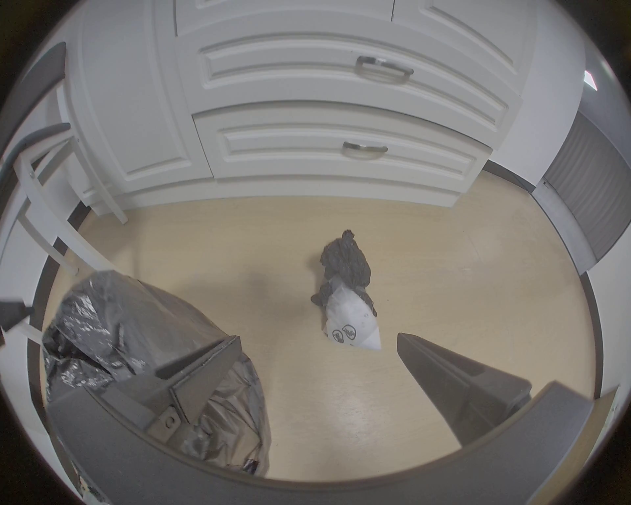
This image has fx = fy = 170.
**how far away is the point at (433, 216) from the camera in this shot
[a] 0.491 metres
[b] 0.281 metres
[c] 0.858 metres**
[a]

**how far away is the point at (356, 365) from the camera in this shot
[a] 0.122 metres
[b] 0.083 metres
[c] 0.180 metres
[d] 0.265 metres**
[d]

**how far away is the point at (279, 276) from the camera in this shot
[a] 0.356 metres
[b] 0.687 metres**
[a]

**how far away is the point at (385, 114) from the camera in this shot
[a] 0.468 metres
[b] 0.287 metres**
[b]

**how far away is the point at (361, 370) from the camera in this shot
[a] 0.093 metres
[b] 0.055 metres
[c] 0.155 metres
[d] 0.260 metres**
[d]

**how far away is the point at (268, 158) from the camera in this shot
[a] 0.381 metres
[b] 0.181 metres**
[a]

